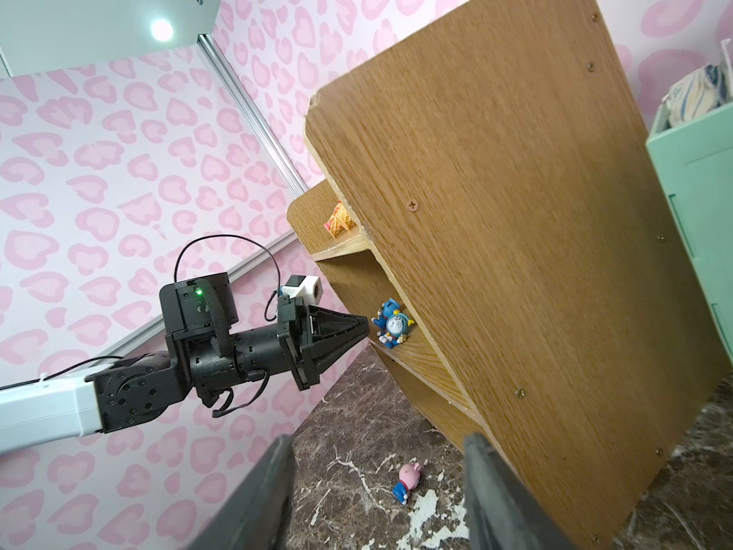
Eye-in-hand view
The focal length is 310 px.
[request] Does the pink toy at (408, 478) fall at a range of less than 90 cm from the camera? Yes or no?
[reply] yes
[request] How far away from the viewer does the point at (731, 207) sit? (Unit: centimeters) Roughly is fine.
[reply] 16
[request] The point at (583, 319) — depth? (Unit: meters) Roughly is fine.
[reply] 0.24
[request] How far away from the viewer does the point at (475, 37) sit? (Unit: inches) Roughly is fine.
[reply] 8
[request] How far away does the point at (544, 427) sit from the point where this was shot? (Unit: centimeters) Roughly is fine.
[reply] 23
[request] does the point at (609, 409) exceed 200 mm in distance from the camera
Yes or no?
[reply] yes
